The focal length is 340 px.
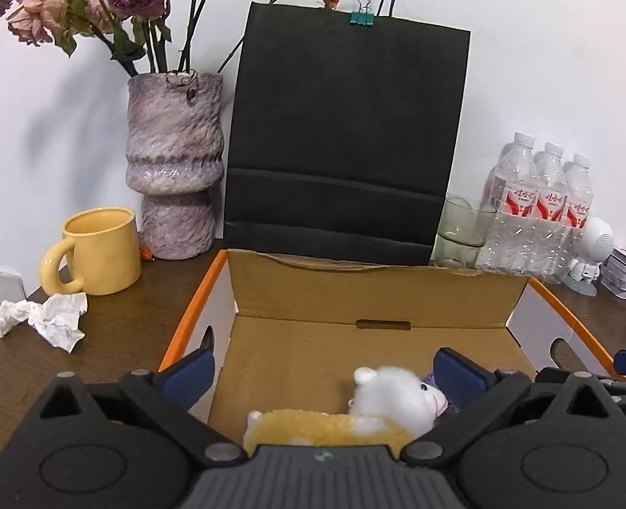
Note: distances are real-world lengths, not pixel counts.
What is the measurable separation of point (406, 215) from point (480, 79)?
9.99 inches

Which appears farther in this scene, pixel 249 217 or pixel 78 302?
pixel 249 217

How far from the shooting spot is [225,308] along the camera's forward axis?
29.6 cm

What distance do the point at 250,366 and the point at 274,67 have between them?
30.2 cm

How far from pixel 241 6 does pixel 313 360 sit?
0.466 meters

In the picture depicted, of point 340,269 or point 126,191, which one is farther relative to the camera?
point 126,191

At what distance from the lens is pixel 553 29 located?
14.13 inches

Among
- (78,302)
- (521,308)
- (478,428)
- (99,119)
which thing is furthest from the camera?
(99,119)

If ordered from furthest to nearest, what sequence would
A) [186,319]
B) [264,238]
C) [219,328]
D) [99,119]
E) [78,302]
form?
1. [99,119]
2. [264,238]
3. [78,302]
4. [219,328]
5. [186,319]

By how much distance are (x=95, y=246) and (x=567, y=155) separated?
27.06 inches

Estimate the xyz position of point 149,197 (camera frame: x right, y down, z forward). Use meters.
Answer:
(-0.208, -0.073, 0.401)

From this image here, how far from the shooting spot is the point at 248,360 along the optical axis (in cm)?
28.0

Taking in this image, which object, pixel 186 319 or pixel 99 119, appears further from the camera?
pixel 99 119

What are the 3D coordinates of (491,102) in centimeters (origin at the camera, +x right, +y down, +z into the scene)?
(26.2, -23.0, 42.8)

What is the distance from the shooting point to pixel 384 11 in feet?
1.264

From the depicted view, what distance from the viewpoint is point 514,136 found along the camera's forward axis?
0.445 m

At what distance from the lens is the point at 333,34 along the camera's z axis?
1.059 feet

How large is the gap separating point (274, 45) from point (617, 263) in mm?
692

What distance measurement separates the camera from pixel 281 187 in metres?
0.384

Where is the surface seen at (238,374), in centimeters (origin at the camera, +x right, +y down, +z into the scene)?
(-6.1, 9.7, 26.3)

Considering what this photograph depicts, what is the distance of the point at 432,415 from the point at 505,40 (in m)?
0.511

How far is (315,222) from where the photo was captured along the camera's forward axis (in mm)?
400

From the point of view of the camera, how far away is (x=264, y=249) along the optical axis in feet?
1.343
